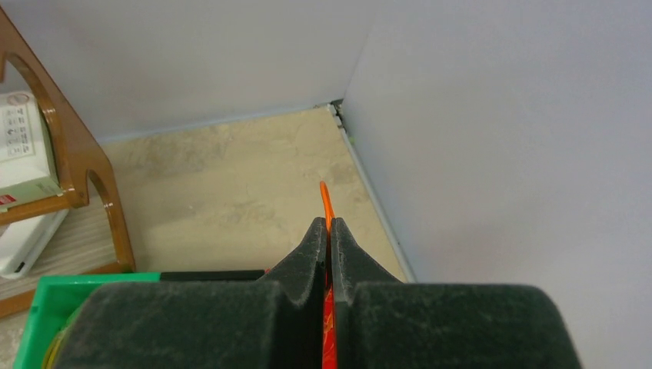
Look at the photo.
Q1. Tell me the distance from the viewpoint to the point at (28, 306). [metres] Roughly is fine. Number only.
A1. 0.39

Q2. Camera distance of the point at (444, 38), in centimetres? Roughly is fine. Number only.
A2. 40

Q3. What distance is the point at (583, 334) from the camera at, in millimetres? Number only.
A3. 314

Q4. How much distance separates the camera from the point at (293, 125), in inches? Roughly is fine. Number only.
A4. 24

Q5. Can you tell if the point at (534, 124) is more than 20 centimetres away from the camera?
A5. yep

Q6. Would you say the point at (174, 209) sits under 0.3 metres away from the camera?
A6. nope

